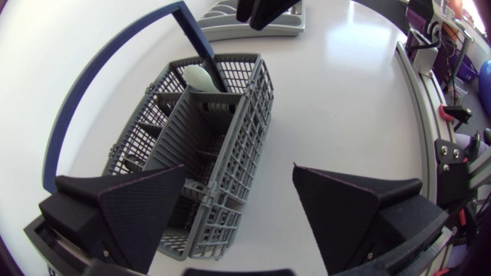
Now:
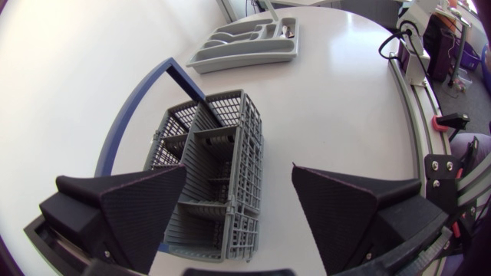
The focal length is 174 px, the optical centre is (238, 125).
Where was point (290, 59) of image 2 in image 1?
[296, 34]
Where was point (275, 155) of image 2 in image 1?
[283, 125]
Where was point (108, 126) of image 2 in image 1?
[95, 95]
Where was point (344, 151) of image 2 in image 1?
[356, 127]
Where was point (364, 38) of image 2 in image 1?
[371, 27]
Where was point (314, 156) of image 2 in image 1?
[325, 129]
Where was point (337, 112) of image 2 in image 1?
[346, 88]
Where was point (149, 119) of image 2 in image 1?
[139, 87]
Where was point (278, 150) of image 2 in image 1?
[285, 120]
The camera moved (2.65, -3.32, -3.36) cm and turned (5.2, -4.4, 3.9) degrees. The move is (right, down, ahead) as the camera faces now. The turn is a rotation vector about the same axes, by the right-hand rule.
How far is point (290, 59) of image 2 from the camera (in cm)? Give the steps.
Same point in image 1: (296, 34)
Lens distortion: too large to triangulate
Estimated depth ≈ 42.4 cm
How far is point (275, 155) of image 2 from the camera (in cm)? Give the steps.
Same point in image 1: (283, 125)
Lens distortion: small
With the camera's turn undone = (283, 125) rotated by (-5.2, 4.4, -3.9) degrees = (298, 137)
Shift in x = 298 − 275 = 23 px
Pixels from centre = 298 − 238 = 60 px
Depth = (focal length × move right − pixels from centre × move ahead) ÷ shift = (174 × 2.65 − 60 × (-3.36)) ÷ 23 = (461.1 − (-201.6)) ÷ 23 = 662.7 ÷ 23 = 28.8 cm
